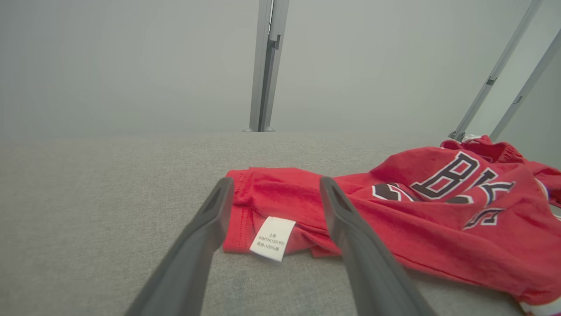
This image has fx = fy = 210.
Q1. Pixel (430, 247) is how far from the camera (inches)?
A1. 6.0in

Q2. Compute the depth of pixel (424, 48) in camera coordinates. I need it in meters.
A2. 0.687m

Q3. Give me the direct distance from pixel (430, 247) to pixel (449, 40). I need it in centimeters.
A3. 87.1cm

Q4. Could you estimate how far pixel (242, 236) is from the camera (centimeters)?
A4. 16.3cm

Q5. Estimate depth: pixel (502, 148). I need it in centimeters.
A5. 30.7cm

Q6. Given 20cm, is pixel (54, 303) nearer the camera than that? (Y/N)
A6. Y

